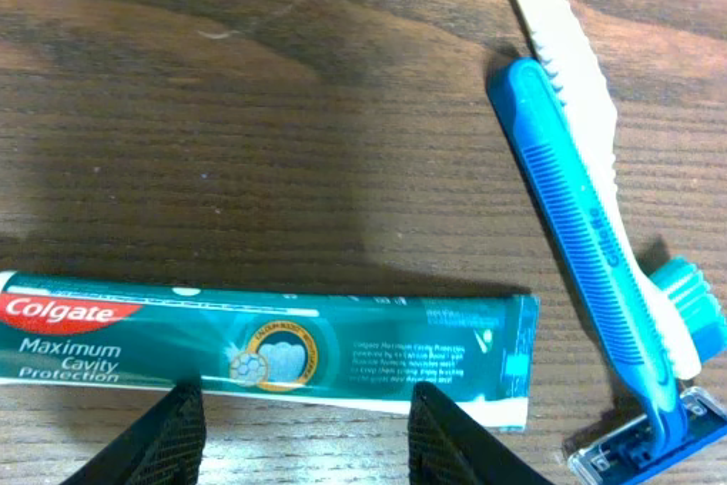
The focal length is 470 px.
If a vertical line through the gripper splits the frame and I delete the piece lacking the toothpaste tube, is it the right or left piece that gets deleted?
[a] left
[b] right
[b] right

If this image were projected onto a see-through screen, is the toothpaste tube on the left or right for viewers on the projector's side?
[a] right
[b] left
[b] left

